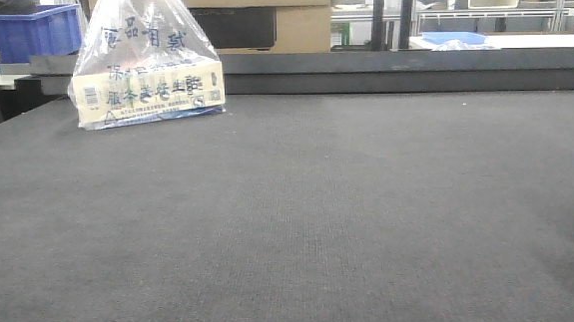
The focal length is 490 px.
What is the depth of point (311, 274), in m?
0.363
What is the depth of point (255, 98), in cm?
97.8
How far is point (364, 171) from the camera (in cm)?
57.2
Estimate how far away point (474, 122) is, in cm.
76.0
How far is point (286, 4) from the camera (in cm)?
96.7
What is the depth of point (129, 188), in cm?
52.8
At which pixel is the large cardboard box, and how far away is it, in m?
(302, 11), 0.976 m
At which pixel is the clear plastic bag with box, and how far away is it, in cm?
(140, 66), 77.9 cm
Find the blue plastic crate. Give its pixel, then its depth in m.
(51, 29), 1.760 m
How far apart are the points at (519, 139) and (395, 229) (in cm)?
35.2
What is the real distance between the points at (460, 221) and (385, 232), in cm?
7.5
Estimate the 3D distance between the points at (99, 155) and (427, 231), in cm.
44.6
